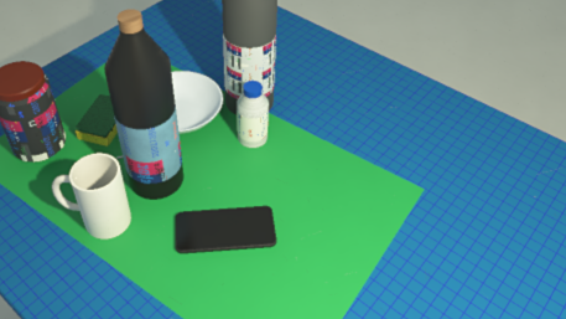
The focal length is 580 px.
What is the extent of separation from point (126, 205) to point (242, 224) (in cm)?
17.1

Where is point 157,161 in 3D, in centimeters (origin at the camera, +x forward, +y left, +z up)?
(83.1, 18.4, -0.4)

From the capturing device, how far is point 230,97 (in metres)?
1.00

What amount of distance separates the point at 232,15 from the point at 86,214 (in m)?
0.36

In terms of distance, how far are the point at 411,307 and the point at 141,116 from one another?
0.44 metres

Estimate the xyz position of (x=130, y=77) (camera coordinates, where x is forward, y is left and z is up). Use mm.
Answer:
(713, 195, 104)

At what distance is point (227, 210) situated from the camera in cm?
87.5

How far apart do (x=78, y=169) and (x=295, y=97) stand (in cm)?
42.9

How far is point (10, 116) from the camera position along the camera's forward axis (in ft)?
2.77

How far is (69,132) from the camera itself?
0.98 meters

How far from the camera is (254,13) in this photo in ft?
2.81

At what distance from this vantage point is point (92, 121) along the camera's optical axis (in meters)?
0.96

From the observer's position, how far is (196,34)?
3.877ft

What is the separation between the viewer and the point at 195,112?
101.9 centimetres

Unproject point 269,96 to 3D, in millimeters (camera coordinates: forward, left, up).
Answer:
(1008, 26, 111)

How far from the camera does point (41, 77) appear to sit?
2.777ft
